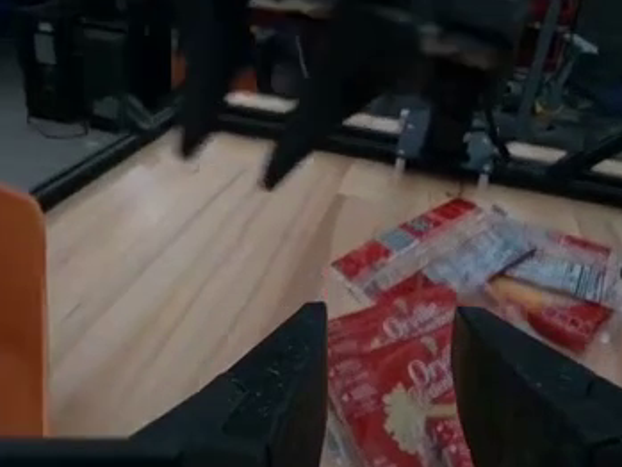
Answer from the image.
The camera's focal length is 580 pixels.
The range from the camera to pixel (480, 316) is 9.8 cm.
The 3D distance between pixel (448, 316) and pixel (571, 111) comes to 329.3 cm.
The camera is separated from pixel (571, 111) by 330.4 cm.
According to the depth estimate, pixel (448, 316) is 44.3 cm from the camera.
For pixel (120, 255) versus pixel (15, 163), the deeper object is pixel (15, 163).
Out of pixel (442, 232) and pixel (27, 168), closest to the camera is pixel (442, 232).
